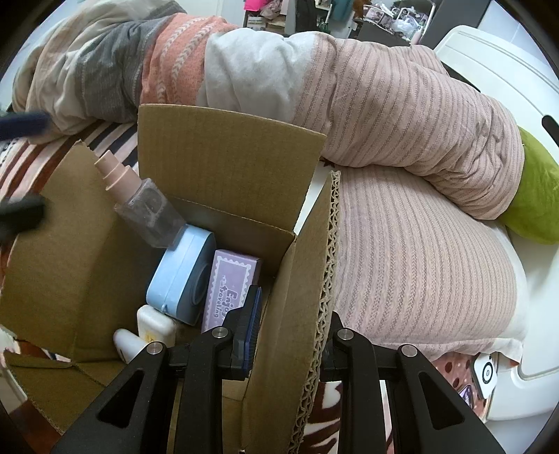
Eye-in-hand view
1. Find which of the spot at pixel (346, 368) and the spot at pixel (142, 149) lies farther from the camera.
the spot at pixel (142, 149)
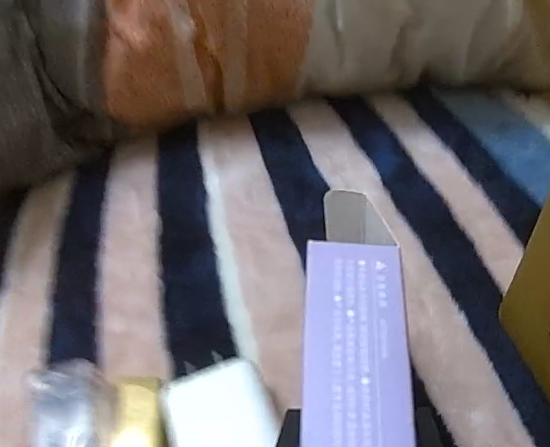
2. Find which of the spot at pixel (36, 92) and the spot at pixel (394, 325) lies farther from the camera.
the spot at pixel (36, 92)
